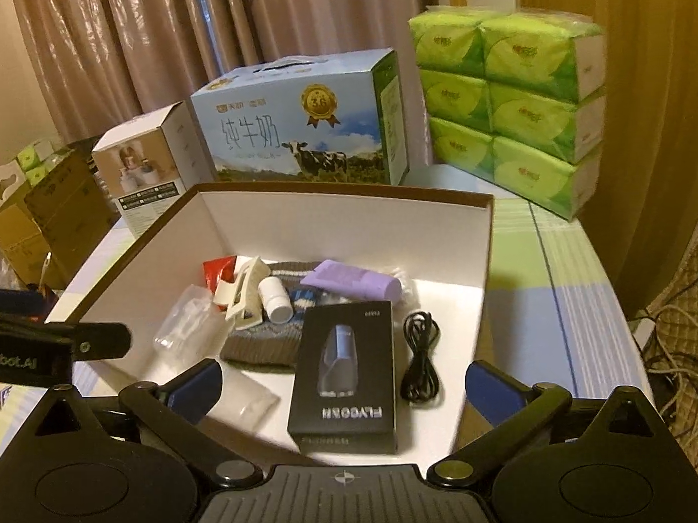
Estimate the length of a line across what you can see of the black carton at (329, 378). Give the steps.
Actual size ~ 7.8 cm
Edge pixels: (294, 379), (394, 377)
Size in pixels = sqrt((394 - 294)**2 + (379 - 377)**2) = 100 px
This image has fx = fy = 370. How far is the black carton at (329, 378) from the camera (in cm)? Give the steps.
Distance = focal length * actual size / size in pixels = 370 * 7.8 / 100 = 28.9 cm
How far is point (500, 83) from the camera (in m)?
0.39
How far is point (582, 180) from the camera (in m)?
0.40
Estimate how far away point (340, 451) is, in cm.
26.5
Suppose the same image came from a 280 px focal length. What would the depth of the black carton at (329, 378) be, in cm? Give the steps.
Distance = focal length * actual size / size in pixels = 280 * 7.8 / 100 = 21.8 cm
